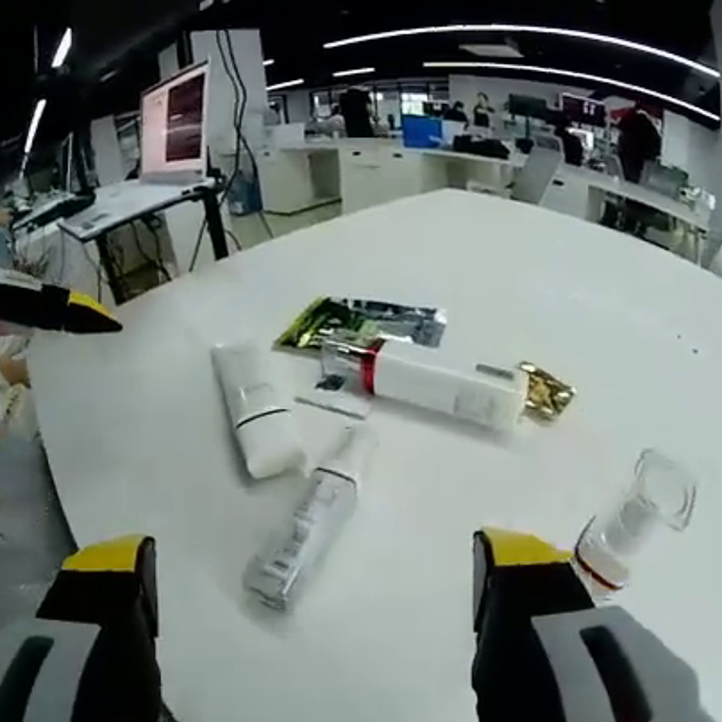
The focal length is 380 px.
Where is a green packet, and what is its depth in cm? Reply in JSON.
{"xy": [374, 319], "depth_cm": 41.0}
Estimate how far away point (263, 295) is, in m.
0.492
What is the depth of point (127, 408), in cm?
33.1
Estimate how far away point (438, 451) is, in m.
0.257
